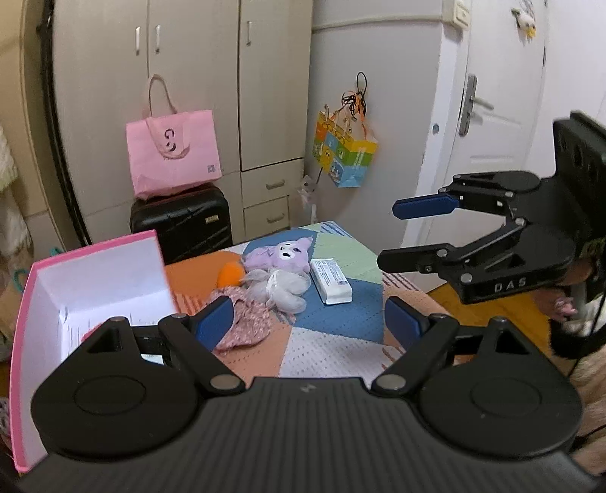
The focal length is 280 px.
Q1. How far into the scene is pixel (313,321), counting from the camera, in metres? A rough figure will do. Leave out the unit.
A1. 0.37

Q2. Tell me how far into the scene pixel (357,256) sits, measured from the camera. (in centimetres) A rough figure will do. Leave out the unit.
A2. 50

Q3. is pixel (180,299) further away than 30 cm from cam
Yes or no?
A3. Yes

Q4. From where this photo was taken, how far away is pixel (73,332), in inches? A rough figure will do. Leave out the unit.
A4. 11

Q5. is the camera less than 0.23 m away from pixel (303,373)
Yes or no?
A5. No

